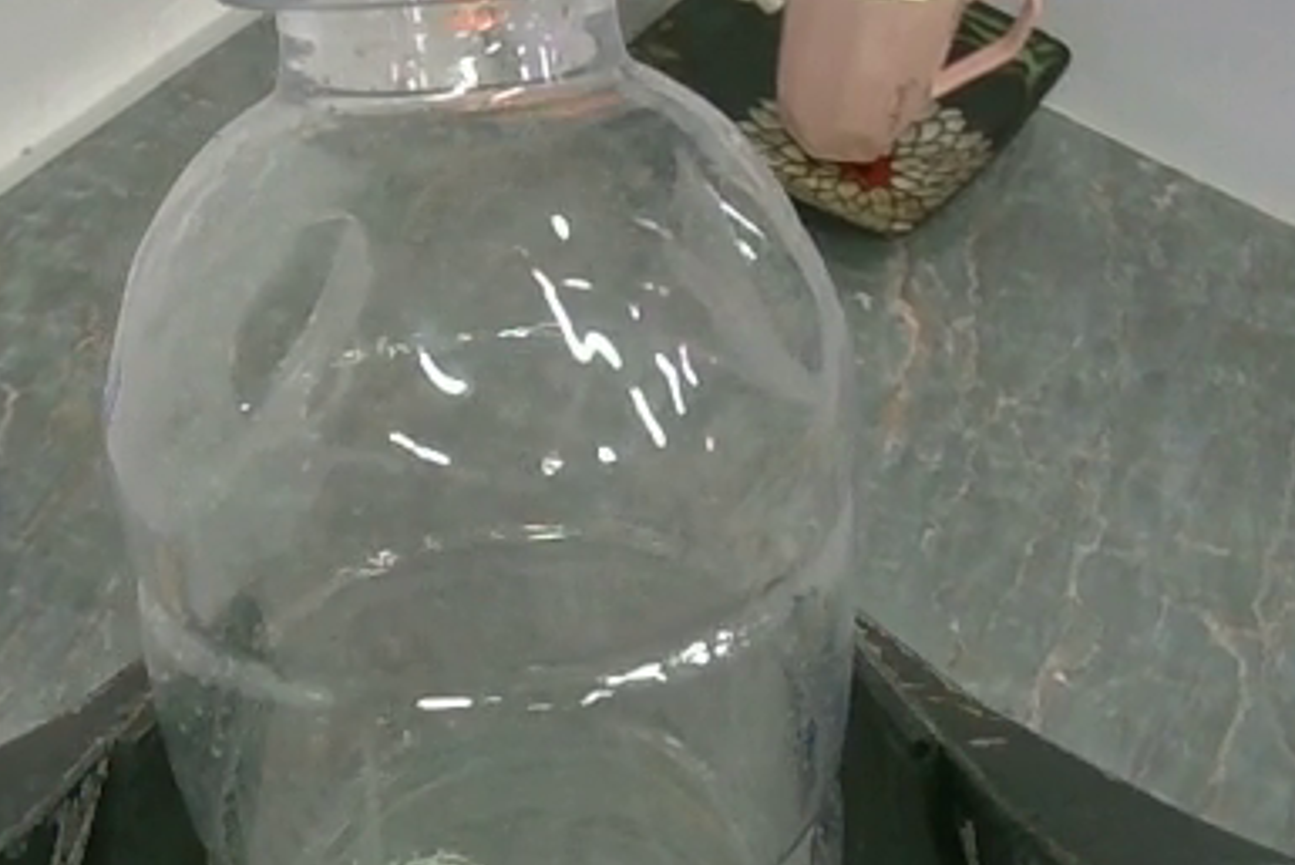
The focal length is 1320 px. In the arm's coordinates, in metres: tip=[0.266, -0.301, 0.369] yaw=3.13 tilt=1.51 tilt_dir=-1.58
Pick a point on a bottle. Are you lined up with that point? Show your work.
Bottle: at (482, 392)
Going straight down, the gripper lands at: (536, 630)
Error right in the picture ≈ -0.002 m
Error up in the picture ≈ -0.019 m, ignoring height (the point only appears above the landing spot because of the viewpoint)
Picture right, in the arm's axes = (cos(yaw), sin(yaw)) = (cos(3.13), sin(3.13)) = (-1.000, 0.012)
Picture up, in the arm's axes = (-sin(yaw), cos(yaw)) = (-0.012, -1.000)
Move = error right × picture right + error up × picture up = -0.002 × (-1.000, 0.012) + (-0.019) × (-0.012, -1.000) = (0.002, 0.019) m
Target = tip + move = (0.266, -0.301) + (0.002, 0.019) = (0.268, -0.282) m
Distance to move = √(0.002² + 0.019²) = 0.019 m
Lined up (within 0.02 m)? 0.019 < 0.02, so yes
